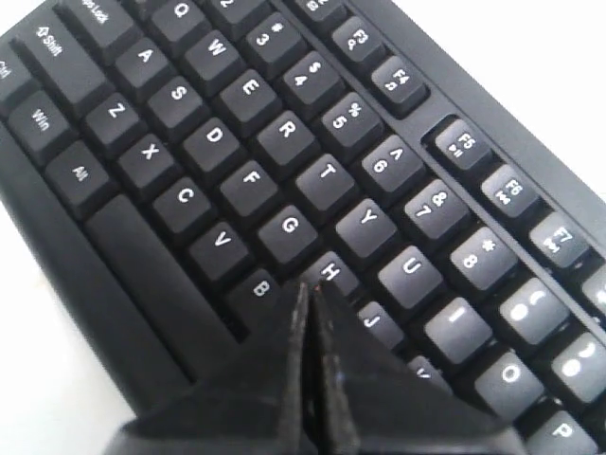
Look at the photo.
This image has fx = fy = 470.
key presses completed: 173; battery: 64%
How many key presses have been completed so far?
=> 173 key presses
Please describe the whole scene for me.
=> A black keyboard with white markings lies at an angle across a bright white surface, filling most of the view. A blurry dark gripper comes in from the bottom edge and covers some of the keys.
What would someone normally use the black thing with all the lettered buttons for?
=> It is used for typing text and commands into a computer.
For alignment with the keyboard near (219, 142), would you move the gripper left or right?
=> left
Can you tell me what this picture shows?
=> It shows a black computer keyboard with white lettering lying on a white surface, with a dark gripper reaching in from the bottom.
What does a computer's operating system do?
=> It manages the computer's hardware and lets other programs run.
